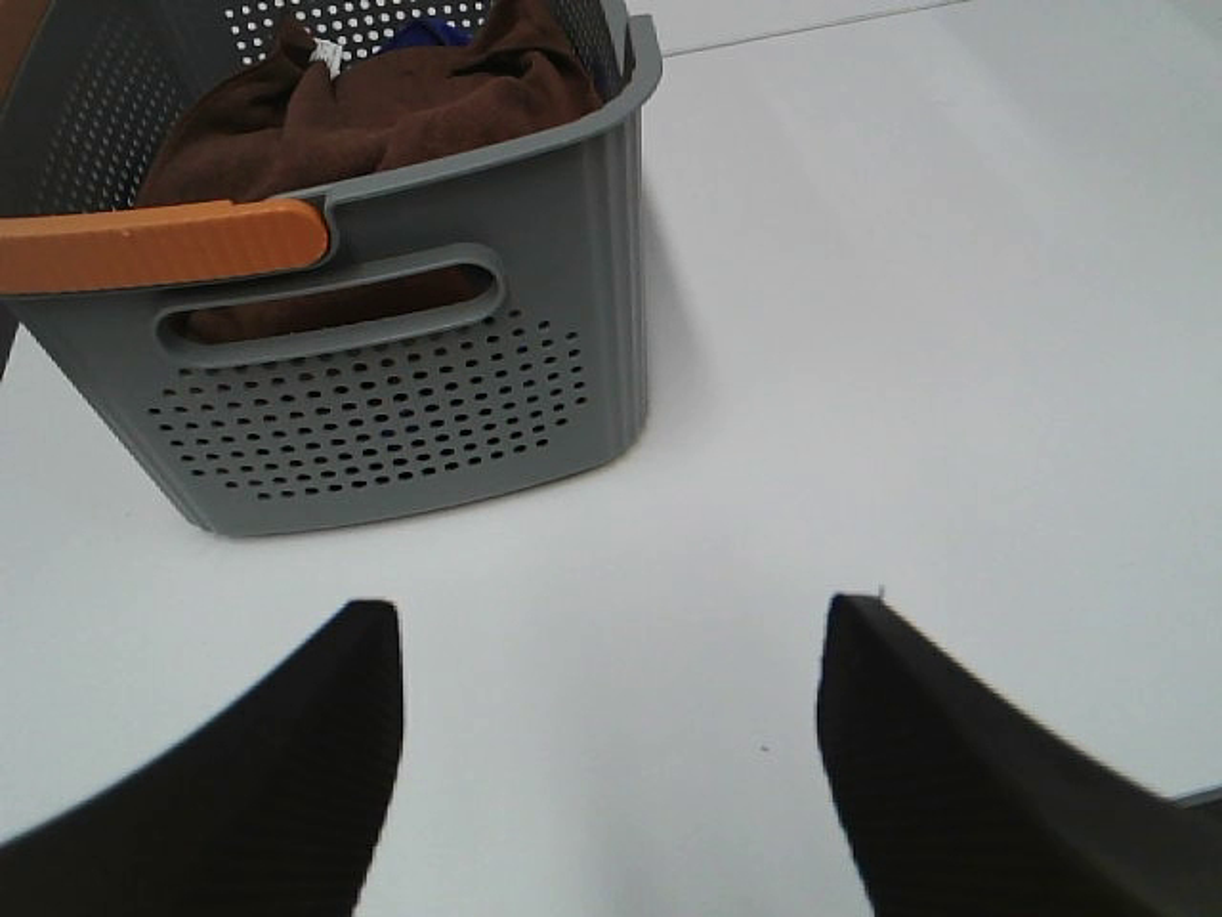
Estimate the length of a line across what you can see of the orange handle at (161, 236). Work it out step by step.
Real size ≈ 2.4 cm
Edge pixels: (159, 207), (166, 283)
Size in the image = sqrt((166 - 159)^2 + (283 - 207)^2) = 76 px
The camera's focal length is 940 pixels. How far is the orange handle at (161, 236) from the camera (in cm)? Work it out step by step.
Depth = focal length * real size / size in the image = 940 * 2.4 / 76 = 29.7 cm
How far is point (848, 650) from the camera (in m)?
0.108
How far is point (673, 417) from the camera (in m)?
0.479
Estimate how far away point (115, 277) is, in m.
0.304
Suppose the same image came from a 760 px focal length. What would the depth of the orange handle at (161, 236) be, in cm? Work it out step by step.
Depth = focal length * real size / size in the image = 760 * 2.4 / 76 = 24.0 cm
